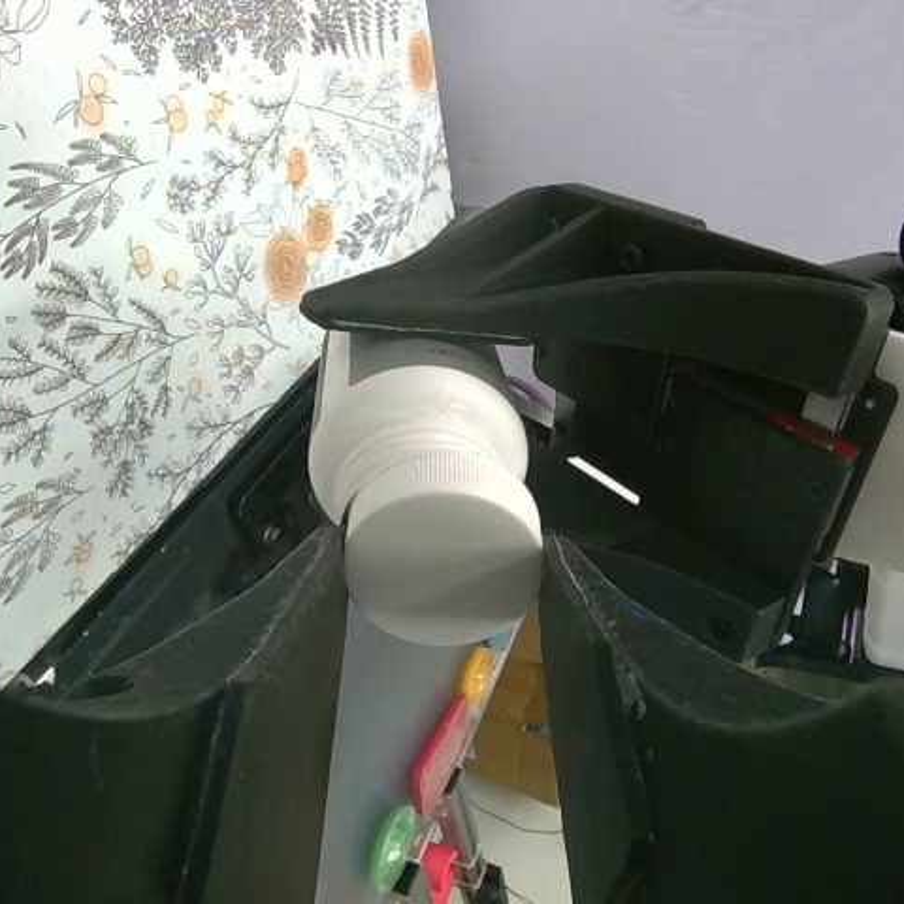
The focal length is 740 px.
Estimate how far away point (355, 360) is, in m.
0.171
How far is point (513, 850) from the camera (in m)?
2.121
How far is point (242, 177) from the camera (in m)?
0.375
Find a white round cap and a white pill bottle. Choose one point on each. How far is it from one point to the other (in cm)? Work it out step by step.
White round cap: pixel (441, 537), depth ≈ 13.4 cm
White pill bottle: pixel (417, 437), depth ≈ 14.7 cm
Gap across the image ≈ 1.9 cm
Depth gap = 14.7 − 13.4 = 1.3 cm
Total distance = √(gap across the image² + depth gap²) = √(1.9² + 1.3²) = 2.3 cm
